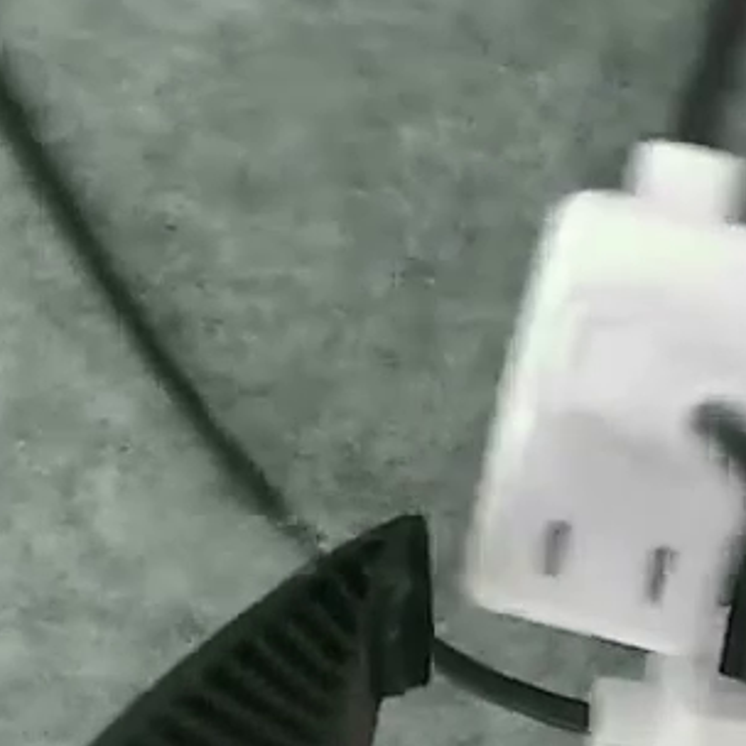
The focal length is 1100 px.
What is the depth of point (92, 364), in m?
0.14
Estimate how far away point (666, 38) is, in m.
0.14
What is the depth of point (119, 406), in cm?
14.5
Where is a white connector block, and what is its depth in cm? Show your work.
Pixel: (663, 305)
Opposite edges: (591, 634), (712, 150)
Apparent span = √((712 - 591)² + (634 - 150)²) = 499 px
True span ≈ 5.3 cm
Depth = focal length · true span / apparent span = 1100 · 5.3 / 499 = 11.7 cm
